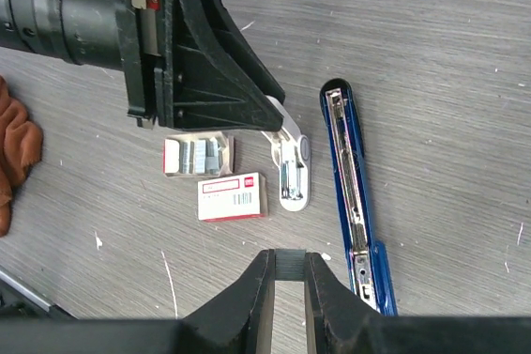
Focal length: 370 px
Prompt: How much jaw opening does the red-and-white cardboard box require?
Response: 1.6 inches

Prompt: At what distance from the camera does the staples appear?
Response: 5.7 inches

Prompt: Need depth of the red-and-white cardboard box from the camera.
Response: 13.6 inches

